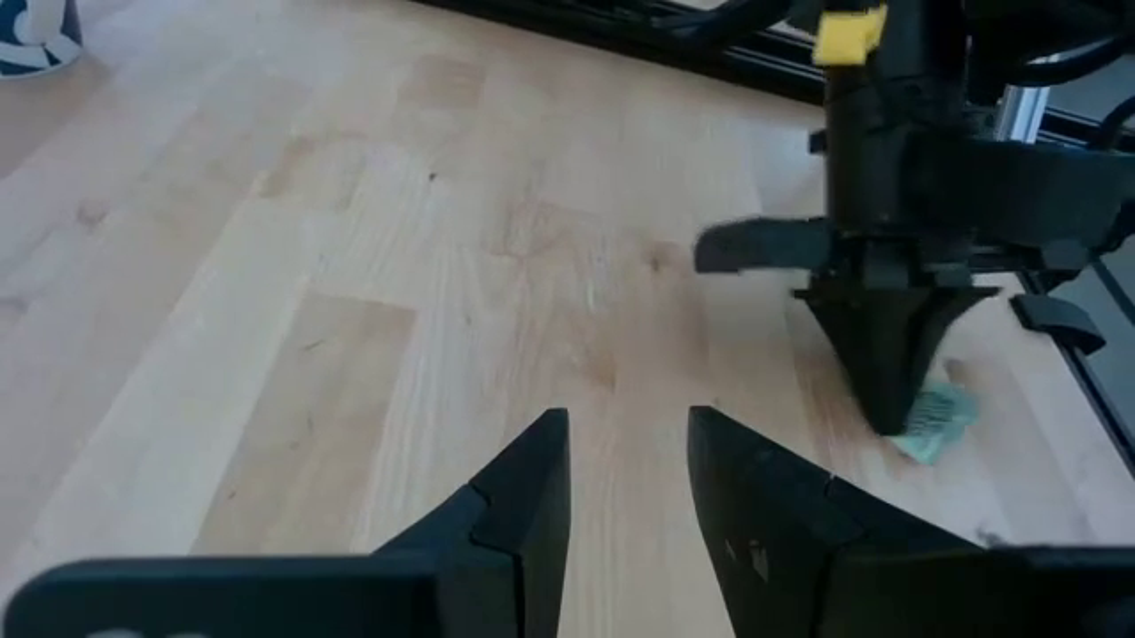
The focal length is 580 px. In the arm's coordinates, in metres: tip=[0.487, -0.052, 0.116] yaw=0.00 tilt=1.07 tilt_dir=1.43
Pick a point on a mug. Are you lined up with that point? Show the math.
Mug: pixel (41, 38)
Going straight down, the gripper lands at: (520, 593)
Offset right in the image ~ -0.262 m
Offset up in the image ~ 0.238 m
Image right, in the arm's axes = (cos(yaw), sin(yaw)) = (cos(0.00), sin(0.00)) = (1.000, 0.000)
Image up, in the arm's axes = (-sin(yaw), cos(yaw)) = (0.000, 1.000)
Move = offset right * image right + offset up * image up = -0.262 * (1.000, 0.000) + 0.238 * (0.000, 1.000) = (-0.262, 0.238) m
New position = tip + move = (0.487, -0.052) + (-0.262, 0.238) = (0.225, 0.186) m
Length of the move = sqrt((-0.262)**2 + 0.238**2) = 0.354 m
Lined up (within 0.02 m)? 0.354 >= 0.02, so no
